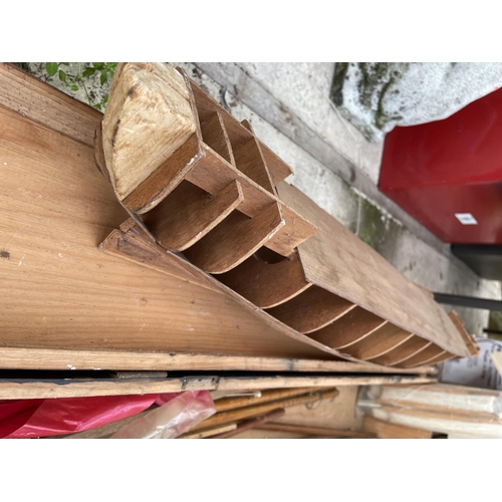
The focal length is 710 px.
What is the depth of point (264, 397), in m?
1.35
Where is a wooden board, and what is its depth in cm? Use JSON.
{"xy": [367, 276], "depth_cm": 114.4}
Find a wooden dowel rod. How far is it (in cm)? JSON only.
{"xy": [264, 409], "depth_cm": 136.5}
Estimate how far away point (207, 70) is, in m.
1.21
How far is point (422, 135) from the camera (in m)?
1.71
